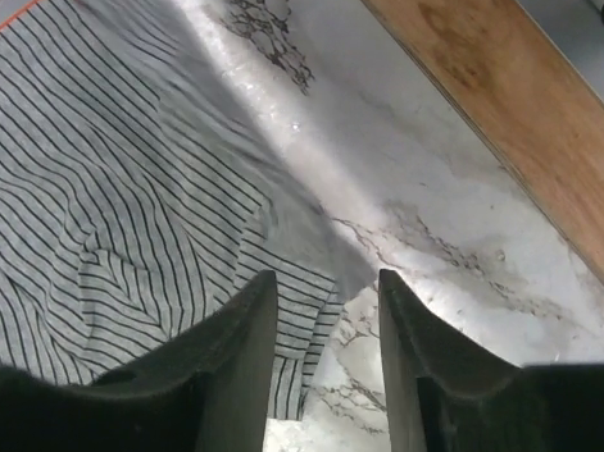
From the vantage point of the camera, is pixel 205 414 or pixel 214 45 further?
pixel 214 45

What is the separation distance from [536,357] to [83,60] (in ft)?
0.99

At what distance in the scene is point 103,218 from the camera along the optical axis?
0.28 meters

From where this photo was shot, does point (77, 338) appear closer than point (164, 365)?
No

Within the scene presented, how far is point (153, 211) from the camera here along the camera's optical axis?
0.929ft

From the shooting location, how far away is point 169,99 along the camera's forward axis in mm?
280

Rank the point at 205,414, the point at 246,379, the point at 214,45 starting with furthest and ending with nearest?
the point at 214,45, the point at 246,379, the point at 205,414

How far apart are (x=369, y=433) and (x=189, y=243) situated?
0.15 metres

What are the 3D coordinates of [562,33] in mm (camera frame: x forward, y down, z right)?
(255, -103, 139)

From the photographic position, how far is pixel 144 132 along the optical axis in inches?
11.06

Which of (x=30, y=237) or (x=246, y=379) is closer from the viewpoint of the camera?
(x=246, y=379)

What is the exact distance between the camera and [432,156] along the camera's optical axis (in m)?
0.28

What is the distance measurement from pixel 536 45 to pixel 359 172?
11.7 centimetres

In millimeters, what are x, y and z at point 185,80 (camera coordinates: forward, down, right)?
(279, -80, -63)

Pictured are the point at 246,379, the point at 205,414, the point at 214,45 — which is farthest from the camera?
the point at 214,45

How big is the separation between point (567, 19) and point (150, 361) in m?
0.27

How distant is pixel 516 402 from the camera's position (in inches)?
1.29

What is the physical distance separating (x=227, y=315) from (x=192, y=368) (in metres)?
0.03

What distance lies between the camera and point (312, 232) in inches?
11.03

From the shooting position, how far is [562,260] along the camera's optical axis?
27.5cm

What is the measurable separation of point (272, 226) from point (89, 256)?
0.331 feet

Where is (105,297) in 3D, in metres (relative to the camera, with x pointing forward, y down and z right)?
(0.286, 0.039, -0.107)

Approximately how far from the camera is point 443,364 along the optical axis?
0.08 metres
